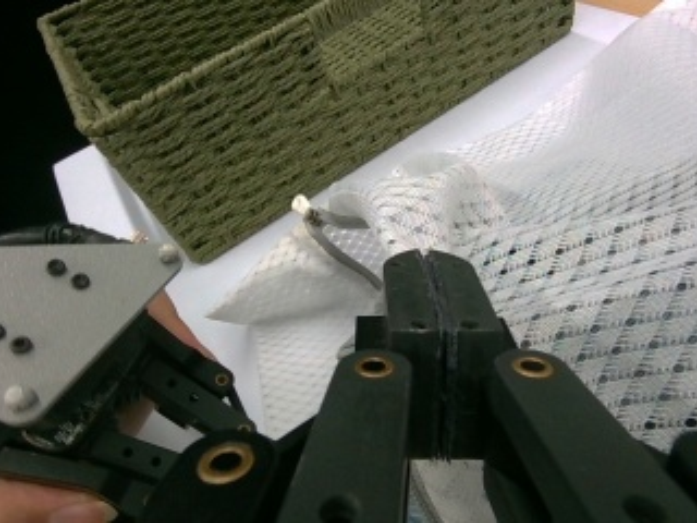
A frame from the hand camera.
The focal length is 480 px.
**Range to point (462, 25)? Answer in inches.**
13.4 inches

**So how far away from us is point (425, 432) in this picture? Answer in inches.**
3.1 inches

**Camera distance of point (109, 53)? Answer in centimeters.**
46.8 centimeters

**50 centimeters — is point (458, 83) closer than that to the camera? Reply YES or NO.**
YES

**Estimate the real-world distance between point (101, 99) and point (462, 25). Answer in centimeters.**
32.9 centimeters

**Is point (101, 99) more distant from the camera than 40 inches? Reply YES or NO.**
NO

